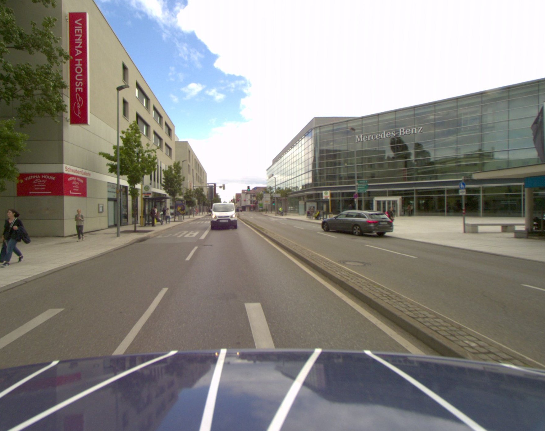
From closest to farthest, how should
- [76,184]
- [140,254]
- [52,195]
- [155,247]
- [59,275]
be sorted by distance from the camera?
[59,275] < [140,254] < [155,247] < [52,195] < [76,184]

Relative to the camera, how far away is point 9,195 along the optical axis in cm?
1205

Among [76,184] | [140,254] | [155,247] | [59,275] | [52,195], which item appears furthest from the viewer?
[76,184]

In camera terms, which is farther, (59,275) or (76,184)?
(76,184)

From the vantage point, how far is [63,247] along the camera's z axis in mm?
10918

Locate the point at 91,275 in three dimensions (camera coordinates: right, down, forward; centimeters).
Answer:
(-497, 160, 667)

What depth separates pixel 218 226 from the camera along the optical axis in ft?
64.1

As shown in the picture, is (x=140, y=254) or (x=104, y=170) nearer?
(x=140, y=254)

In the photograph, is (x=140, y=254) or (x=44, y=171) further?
(x=44, y=171)

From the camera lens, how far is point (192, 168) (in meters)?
65.1

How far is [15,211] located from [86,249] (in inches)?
235

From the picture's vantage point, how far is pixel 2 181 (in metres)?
8.89

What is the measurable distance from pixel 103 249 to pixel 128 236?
3.96m

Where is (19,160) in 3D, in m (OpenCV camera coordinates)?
(-13.35, -2.83, 12.09)

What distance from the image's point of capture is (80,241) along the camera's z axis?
12.0 m

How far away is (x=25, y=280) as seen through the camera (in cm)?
579

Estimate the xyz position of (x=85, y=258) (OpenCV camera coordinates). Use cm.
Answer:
(-678, 154, 874)

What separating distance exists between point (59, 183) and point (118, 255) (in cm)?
686

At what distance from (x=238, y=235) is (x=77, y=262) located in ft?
31.8

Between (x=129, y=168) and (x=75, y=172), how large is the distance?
2987mm

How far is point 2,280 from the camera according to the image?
5706 millimetres

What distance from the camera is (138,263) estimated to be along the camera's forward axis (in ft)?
26.9

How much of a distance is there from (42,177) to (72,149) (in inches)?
83.6
